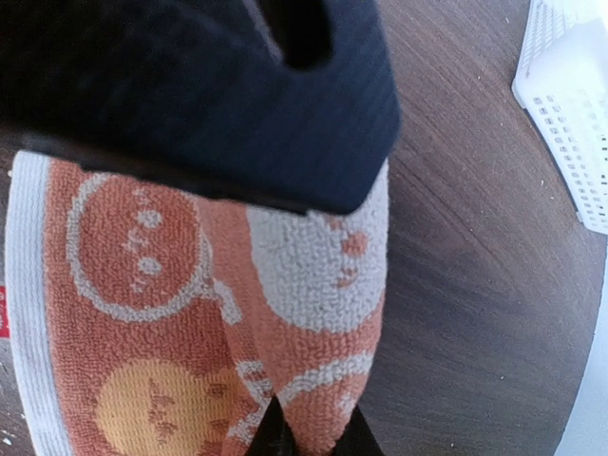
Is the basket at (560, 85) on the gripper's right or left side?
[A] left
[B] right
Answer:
B
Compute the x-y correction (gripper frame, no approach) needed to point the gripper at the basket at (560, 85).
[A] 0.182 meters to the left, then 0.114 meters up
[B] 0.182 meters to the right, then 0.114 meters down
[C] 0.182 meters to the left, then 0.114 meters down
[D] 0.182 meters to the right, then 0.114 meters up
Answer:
D
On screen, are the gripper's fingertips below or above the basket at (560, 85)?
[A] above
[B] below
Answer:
B
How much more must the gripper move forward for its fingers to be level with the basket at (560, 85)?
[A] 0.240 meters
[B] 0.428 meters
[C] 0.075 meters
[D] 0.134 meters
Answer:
D
